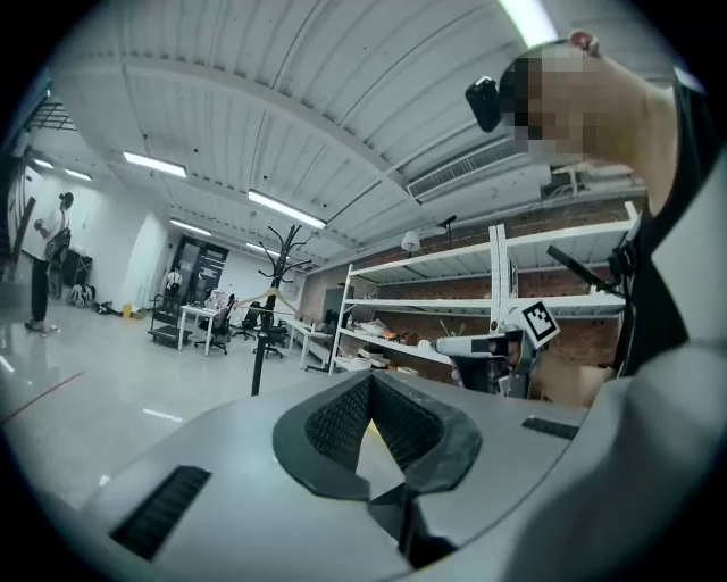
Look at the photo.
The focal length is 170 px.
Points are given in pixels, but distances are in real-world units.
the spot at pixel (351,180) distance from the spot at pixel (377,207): 2.1 feet
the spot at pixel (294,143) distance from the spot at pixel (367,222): 5.6 feet
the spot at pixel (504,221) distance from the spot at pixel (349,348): 10.2 feet
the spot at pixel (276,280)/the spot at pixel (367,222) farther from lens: the spot at pixel (367,222)
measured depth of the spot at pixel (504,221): 5.0 feet
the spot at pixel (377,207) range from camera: 8.2 feet
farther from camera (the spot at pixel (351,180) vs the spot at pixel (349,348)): the spot at pixel (349,348)
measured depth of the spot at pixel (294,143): 4.9 feet
